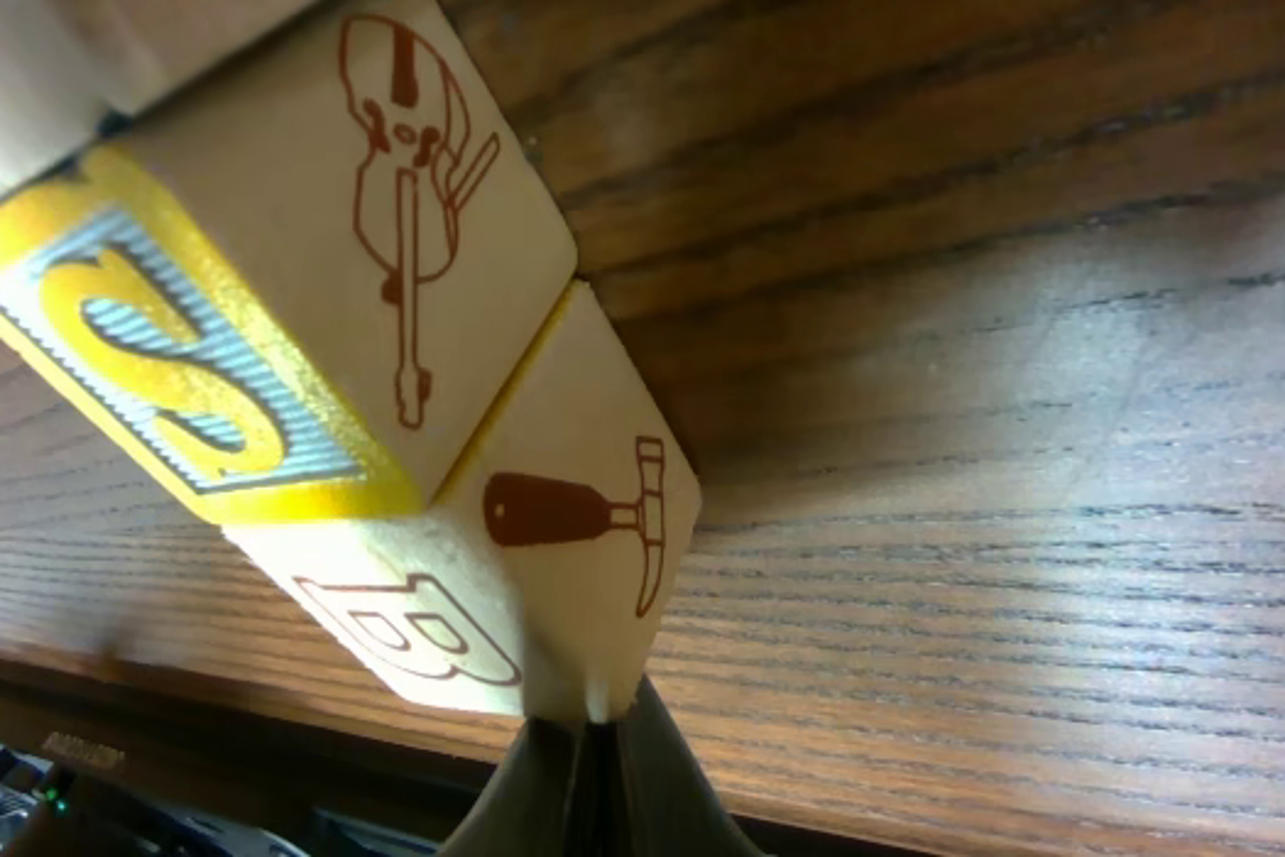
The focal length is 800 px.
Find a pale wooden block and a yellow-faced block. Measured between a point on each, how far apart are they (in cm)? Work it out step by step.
Pale wooden block: at (490, 598), depth ≈ 6.4 cm
Yellow-faced block: at (272, 285), depth ≈ 4.8 cm
Gap in the image plane ≈ 2.5 cm
Depth gap = 6.4 - 4.8 = 1.6 cm
Straight-line distance = √(gap in the image plane² + depth gap²) = √(2.5² + 1.6²) = 3.0 cm
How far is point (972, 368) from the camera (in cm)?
6.9
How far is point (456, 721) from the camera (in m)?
0.178
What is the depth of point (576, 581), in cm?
7.1
